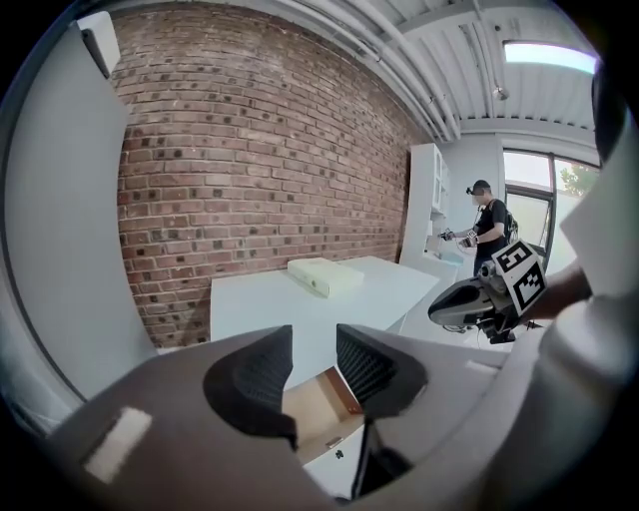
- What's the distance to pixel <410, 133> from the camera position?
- 141.7 centimetres
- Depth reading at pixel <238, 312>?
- 44.8 centimetres
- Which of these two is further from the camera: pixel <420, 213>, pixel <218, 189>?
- pixel <420, 213>
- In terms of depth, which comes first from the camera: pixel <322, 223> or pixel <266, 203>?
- pixel <266, 203>
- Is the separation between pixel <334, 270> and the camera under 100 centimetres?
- yes
